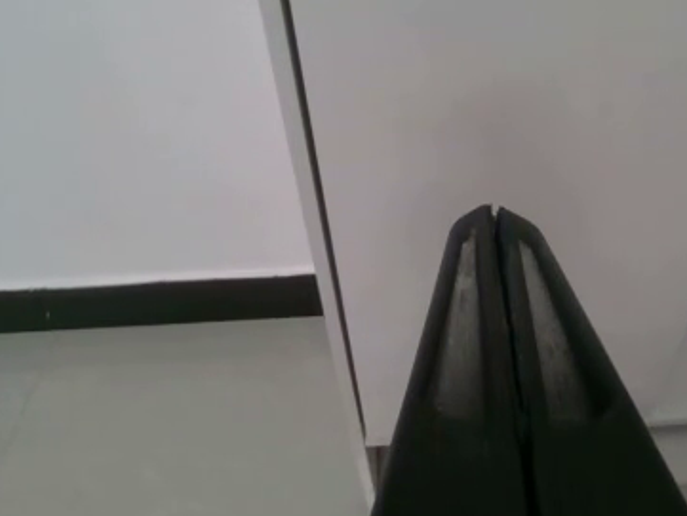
Say the depth of point (632, 18). I need it in cm. Tell me briefly.
The depth of point (632, 18) is 22.7cm.
Need to know the nearer one: point (117, 423) or point (330, 244). Tell me briefly.
From the camera's viewpoint, the closer of point (117, 423) and point (330, 244) is point (330, 244).
what depth is point (297, 71) at
I need it in cm. Tell me briefly.
From where the picture was taken, point (297, 71) is about 24.5cm away.
Okay, point (398, 37) versus point (600, 176): which one's closer to the camera? Tell me briefly.
Weighing point (398, 37) against point (600, 176) for camera distance, the nearer is point (398, 37).
Estimate how far from the lens point (99, 151) is. I need it in cm. Tell me briefly.
Point (99, 151) has a depth from the camera of 59.5cm.
how far between point (99, 151) and point (330, 244)
I need it in cm. Tell me briefly.
The 3D distance between point (99, 151) and point (330, 244) comes to 36.4cm.
What's the distance between point (297, 71) and point (632, 18) (cm)? Tell me briefly.
The segment joining point (297, 71) and point (632, 18) has a length of 13.2cm.
